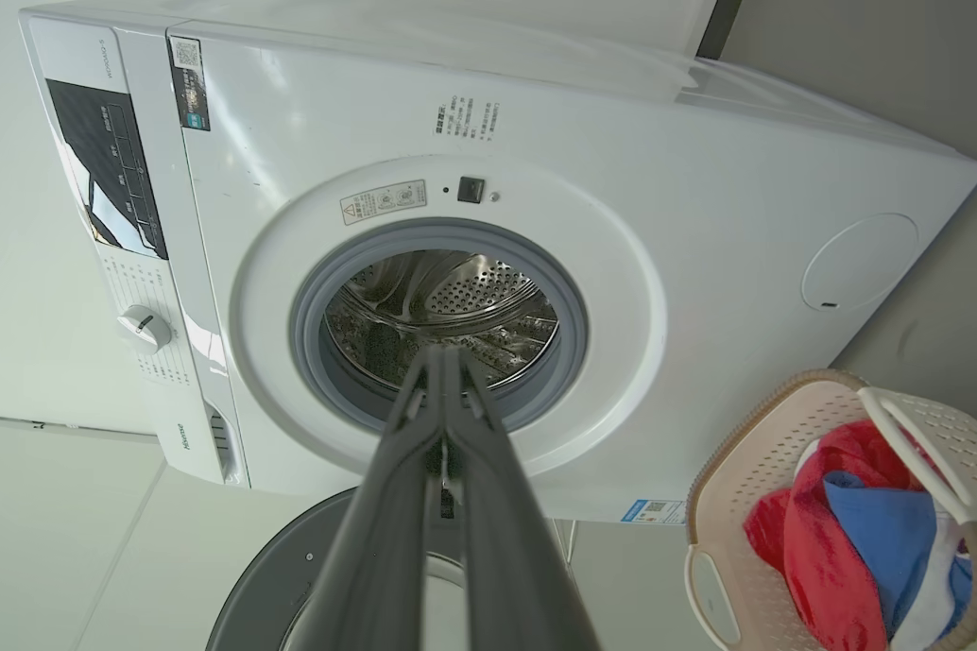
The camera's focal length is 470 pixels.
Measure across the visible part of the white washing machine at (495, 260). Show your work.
Actual span ≈ 81.9 cm
Endpoints: (87, 228), (887, 292)
Span in pixels = √((887 - 87)² + (292 - 228)²) = 803 px
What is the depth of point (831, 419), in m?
0.47
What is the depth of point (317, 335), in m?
0.54
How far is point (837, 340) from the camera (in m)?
0.52
